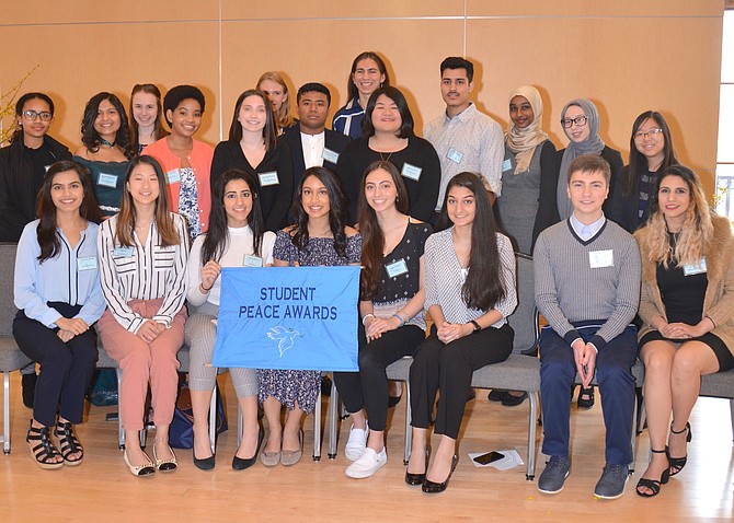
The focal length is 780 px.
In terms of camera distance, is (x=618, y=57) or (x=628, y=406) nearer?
(x=628, y=406)

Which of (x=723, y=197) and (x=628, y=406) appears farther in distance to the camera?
(x=723, y=197)

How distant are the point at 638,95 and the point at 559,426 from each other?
15.4 ft

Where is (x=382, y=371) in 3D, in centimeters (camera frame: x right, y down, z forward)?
(8, 53, 374)

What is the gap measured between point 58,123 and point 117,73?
0.82 m

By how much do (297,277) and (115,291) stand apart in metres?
0.95

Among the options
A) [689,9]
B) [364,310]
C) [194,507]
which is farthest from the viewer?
[689,9]

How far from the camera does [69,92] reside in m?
7.94

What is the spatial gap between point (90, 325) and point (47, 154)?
56.8 inches

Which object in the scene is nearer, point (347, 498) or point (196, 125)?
point (347, 498)

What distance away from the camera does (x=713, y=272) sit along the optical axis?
373 cm

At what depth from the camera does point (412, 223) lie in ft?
13.4

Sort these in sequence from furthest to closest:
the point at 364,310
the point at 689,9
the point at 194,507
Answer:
the point at 689,9, the point at 364,310, the point at 194,507

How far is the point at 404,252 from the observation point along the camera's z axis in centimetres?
404

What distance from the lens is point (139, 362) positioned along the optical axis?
147 inches

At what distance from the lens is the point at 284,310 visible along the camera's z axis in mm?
3742

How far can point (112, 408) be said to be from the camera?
4.68 m

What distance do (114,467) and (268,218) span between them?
1.60m

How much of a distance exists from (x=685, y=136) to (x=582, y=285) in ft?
13.7

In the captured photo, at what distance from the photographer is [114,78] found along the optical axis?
7.86m

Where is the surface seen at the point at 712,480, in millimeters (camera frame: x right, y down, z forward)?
(1617, 1027, 3650)

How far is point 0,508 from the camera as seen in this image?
10.9 feet

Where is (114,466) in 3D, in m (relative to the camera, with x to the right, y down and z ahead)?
(-1.22, 1.00, 3.78)
